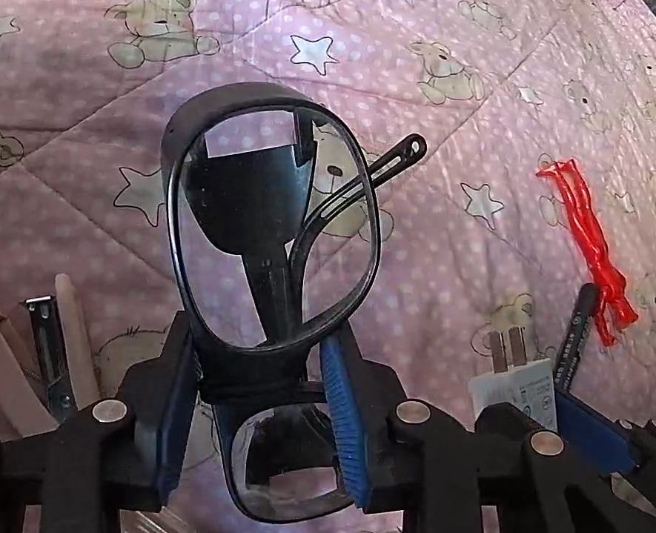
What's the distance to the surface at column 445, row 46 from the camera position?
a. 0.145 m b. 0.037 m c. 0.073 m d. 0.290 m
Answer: d. 0.290 m
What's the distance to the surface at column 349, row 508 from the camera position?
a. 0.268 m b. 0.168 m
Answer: b. 0.168 m
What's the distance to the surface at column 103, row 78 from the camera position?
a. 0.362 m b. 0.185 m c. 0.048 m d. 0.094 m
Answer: b. 0.185 m
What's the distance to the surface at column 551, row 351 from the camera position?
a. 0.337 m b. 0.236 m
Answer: b. 0.236 m
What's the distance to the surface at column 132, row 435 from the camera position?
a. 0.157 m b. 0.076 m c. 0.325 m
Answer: b. 0.076 m
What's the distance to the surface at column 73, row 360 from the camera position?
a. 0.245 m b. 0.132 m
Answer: b. 0.132 m
